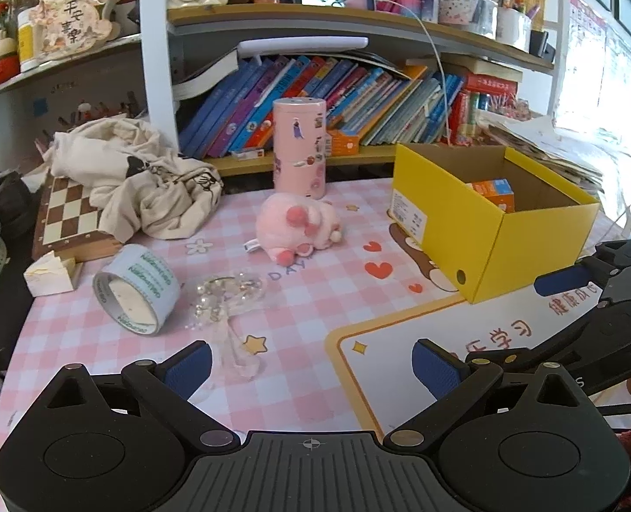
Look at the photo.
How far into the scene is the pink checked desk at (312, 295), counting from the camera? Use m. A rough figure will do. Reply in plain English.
0.35 metres.
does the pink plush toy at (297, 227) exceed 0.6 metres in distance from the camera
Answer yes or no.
No
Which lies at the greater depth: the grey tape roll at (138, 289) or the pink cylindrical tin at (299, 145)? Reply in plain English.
The pink cylindrical tin is deeper.
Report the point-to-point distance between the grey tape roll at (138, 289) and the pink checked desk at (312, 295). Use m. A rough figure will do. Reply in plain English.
Estimated: 0.18 metres.
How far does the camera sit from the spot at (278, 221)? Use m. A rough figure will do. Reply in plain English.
Roughly 0.36 metres from the viewpoint.
